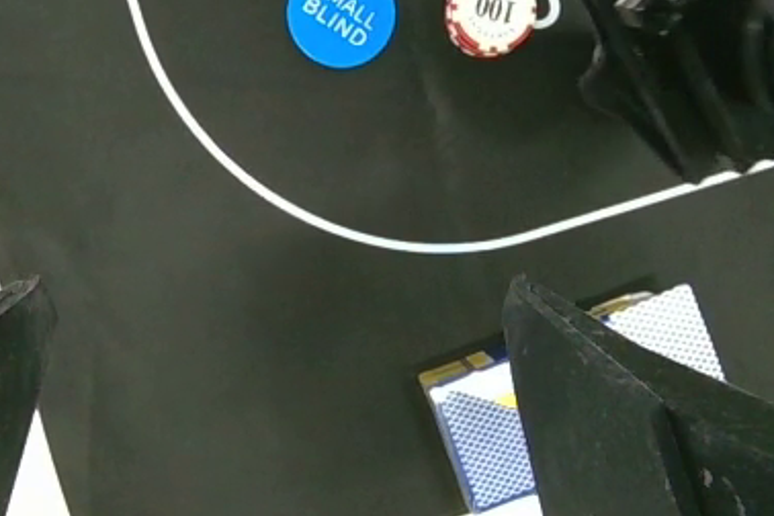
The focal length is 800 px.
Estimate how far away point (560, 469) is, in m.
0.116
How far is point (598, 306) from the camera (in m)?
0.384
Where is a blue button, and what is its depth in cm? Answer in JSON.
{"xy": [338, 3], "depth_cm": 37.2}
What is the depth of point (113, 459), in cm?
37.6
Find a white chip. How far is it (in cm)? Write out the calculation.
Pixel: (490, 7)
Endpoints: (447, 11), (535, 11)
Size in the image = 535 - 447 = 88 px
Physical size ≈ 4.1 cm
Depth = focal length × physical size / size in the image = 800 × 4.1 / 88 = 37.3 cm
